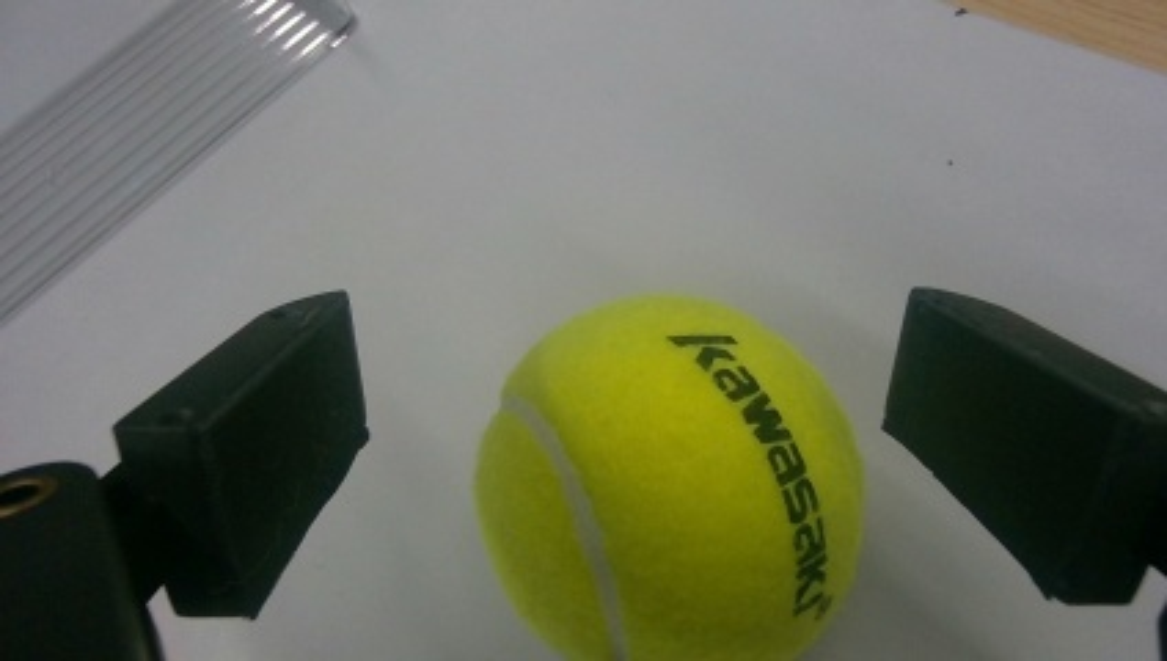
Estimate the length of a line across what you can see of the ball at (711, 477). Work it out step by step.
True size ≈ 6.0 cm
Edges: (477, 477), (862, 477)
Size in the image = 862 - 477 = 385 px
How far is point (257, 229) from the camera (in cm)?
20.3
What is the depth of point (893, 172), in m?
0.163
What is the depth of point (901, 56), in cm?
17.8
